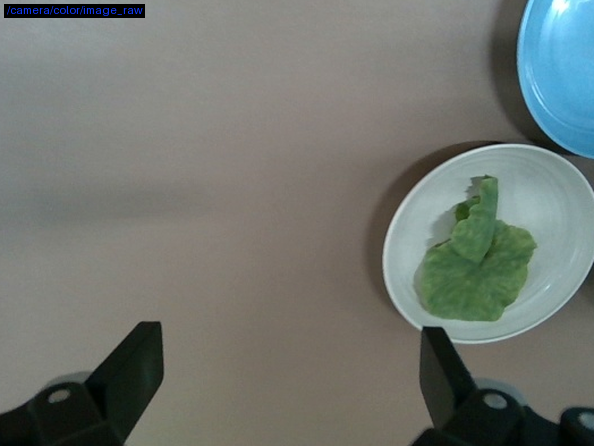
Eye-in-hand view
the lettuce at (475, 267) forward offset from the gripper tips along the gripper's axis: 24.0 centimeters
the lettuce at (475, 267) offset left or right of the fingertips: Right: 15.4 centimeters
